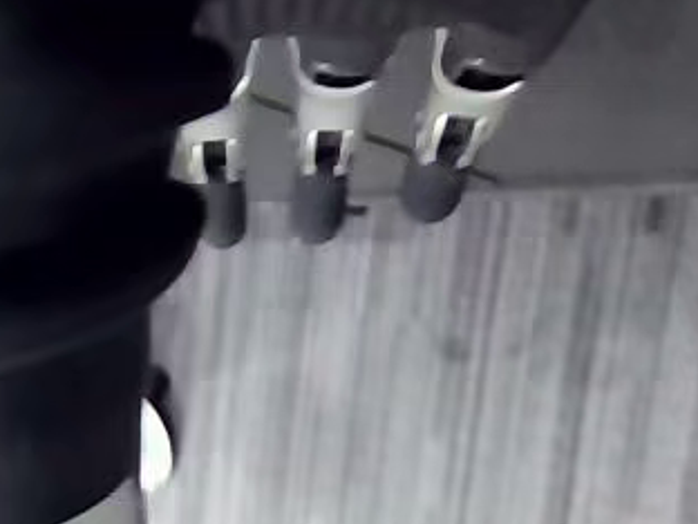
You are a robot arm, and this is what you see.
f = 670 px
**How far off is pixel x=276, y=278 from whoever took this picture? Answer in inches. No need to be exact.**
Approximately 35 in.

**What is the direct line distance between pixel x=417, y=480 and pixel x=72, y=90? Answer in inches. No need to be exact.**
They're about 28 in apart.

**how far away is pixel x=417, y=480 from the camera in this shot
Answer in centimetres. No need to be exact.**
Roughly 72 cm.

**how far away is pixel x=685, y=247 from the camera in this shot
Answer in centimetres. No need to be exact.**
About 62 cm.

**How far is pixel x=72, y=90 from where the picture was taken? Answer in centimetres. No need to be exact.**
6 cm from the camera.

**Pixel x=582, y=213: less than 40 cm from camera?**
Nope.

